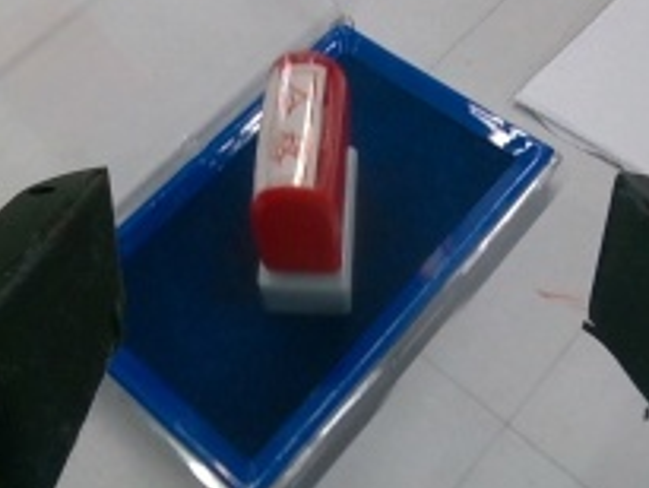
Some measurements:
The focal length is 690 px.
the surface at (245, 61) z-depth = 24 centimeters
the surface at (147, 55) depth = 24 centimeters
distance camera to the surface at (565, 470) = 18 centimeters
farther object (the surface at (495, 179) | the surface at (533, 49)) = the surface at (533, 49)
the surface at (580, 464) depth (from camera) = 18 centimeters
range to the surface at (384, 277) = 19 centimeters
